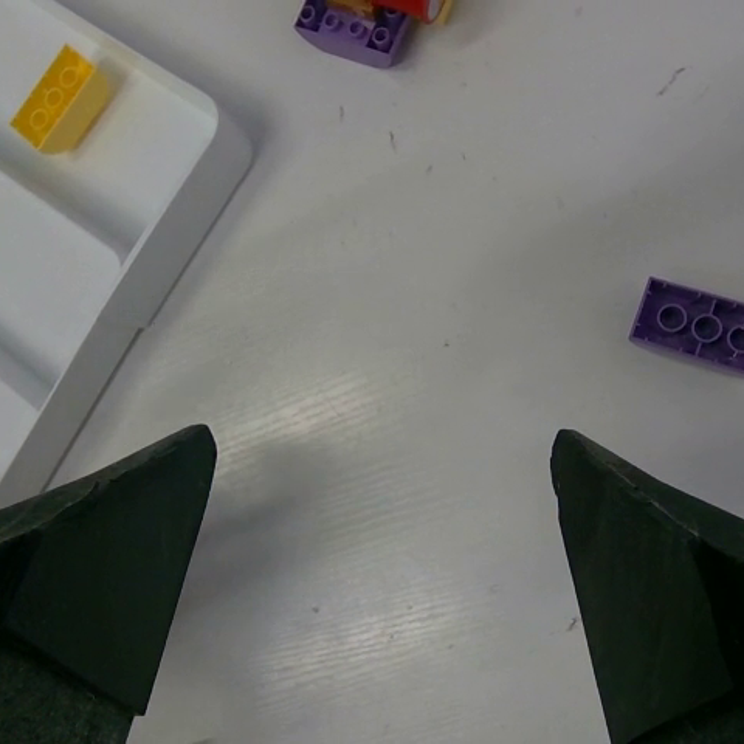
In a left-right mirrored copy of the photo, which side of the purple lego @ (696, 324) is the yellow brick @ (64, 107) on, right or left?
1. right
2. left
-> 1
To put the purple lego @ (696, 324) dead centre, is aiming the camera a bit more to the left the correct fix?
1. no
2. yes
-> 1
